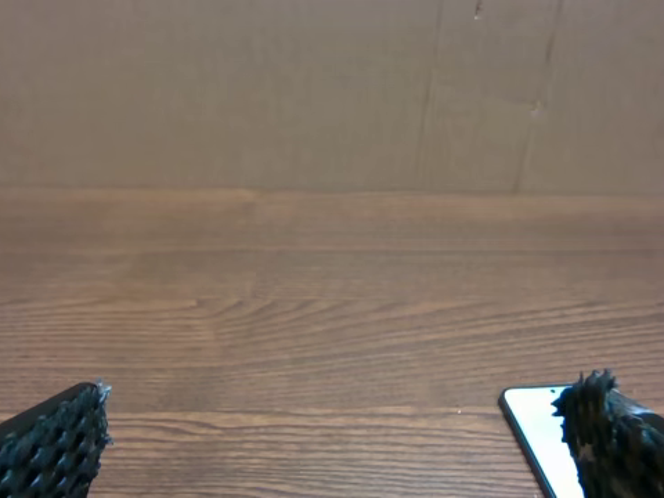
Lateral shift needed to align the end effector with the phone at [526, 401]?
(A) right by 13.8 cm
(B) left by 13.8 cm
(A)
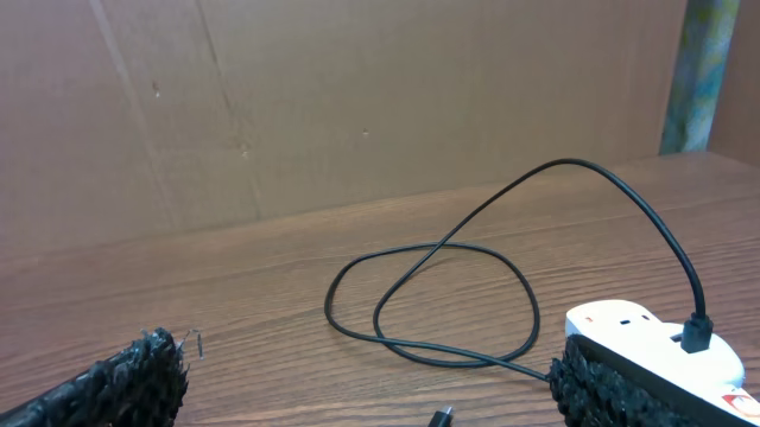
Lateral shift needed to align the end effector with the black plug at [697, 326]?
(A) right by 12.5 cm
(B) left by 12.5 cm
(A)
